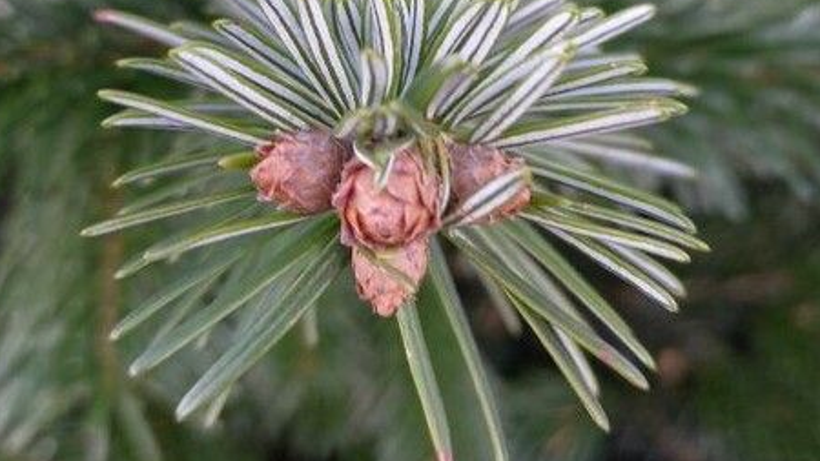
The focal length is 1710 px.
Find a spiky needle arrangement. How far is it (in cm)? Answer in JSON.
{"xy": [398, 170], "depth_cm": 12.2}
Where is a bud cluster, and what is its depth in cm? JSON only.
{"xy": [379, 206], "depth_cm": 12.1}
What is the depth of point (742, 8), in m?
0.176
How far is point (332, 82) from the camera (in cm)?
12.7
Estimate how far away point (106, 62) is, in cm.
16.5
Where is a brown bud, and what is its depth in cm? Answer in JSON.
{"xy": [389, 203], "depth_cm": 12.1}
